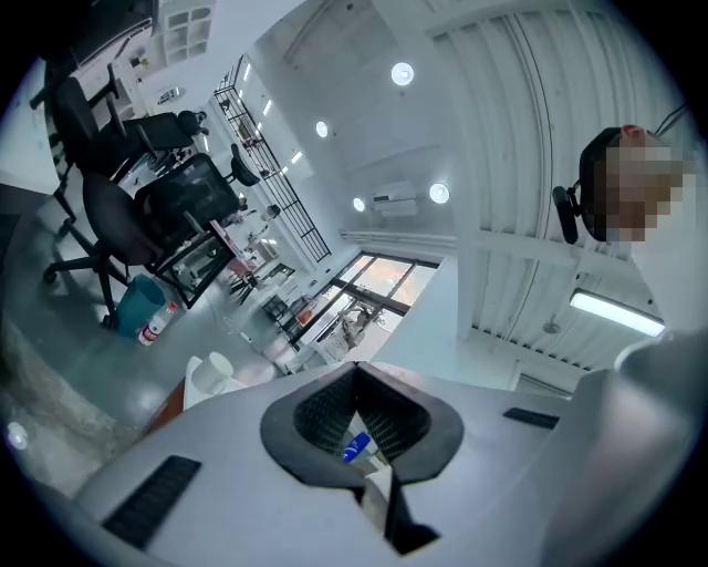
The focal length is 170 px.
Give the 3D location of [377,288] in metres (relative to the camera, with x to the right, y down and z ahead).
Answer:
(0.761, 0.206, 5.259)

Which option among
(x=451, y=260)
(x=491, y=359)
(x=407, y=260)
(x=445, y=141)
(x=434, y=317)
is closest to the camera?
(x=445, y=141)

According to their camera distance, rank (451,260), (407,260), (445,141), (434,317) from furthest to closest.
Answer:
(407,260) > (451,260) > (434,317) > (445,141)

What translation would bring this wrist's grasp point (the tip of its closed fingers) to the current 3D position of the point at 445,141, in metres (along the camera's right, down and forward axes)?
(0.738, -1.204, 0.917)

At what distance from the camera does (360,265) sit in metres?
6.60

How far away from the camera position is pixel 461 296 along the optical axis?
2.18 meters

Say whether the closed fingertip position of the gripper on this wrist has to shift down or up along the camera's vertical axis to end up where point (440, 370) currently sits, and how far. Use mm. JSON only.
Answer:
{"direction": "down", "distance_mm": 1541}

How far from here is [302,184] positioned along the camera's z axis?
6011 mm

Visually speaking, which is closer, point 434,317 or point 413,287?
point 434,317

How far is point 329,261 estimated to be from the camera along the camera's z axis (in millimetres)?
7041

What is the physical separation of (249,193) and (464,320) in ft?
22.27

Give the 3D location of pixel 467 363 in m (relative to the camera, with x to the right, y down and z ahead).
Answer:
(2.030, 1.465, 2.489)

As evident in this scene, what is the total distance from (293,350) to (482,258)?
4620 mm

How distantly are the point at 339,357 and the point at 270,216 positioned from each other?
2404mm

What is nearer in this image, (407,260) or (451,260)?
(451,260)

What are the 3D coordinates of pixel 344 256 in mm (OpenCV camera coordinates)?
(-383, -1074, 6939)

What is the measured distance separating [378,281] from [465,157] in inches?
179.33

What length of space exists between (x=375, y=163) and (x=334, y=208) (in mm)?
2713

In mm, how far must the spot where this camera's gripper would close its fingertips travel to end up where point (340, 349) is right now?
2749

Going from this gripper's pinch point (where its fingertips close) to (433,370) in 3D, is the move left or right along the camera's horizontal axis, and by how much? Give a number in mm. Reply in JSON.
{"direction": "right", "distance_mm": 1432}

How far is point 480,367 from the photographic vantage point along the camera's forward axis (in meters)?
2.34

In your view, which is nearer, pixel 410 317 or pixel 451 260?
pixel 410 317

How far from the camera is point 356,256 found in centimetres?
720.2

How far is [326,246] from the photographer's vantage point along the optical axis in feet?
24.09

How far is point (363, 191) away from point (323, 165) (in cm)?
196.7

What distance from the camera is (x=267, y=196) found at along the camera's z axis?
4.99 m

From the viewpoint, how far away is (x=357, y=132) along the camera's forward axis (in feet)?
14.93
